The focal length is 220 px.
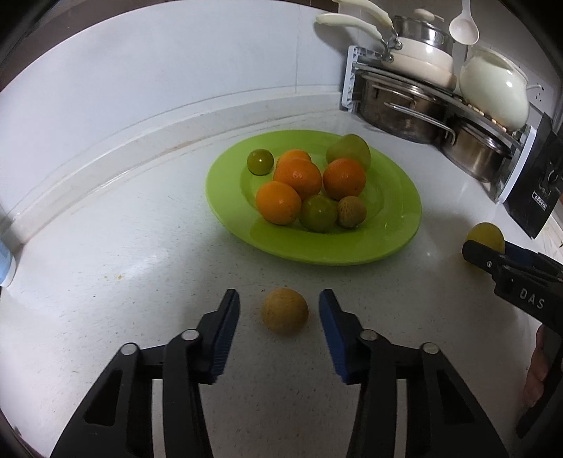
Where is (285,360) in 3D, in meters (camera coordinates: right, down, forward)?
(0.004, 0.073, 0.116)

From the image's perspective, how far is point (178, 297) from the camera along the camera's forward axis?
14.1 centimetres

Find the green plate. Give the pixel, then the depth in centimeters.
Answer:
(393, 242), 15.2 centimeters

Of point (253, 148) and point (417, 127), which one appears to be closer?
point (253, 148)

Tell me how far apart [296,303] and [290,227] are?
0.07 m

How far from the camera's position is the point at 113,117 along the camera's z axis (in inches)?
7.86

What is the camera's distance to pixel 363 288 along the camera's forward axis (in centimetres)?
14.7

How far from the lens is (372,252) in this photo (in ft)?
0.48

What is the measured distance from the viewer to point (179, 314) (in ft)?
0.43

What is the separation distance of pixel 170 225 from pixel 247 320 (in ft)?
0.39

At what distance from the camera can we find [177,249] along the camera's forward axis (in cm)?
16.8

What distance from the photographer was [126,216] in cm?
19.4

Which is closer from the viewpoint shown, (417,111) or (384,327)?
(384,327)

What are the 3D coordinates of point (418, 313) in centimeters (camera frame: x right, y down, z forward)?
(10.5, 5.6, 13.2)

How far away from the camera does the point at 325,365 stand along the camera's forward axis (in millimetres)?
113

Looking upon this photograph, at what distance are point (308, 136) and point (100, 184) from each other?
12.44 inches

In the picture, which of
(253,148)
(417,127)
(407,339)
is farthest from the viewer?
(417,127)

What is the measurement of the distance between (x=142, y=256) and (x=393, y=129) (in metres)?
0.46

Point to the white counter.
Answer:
(105, 282)
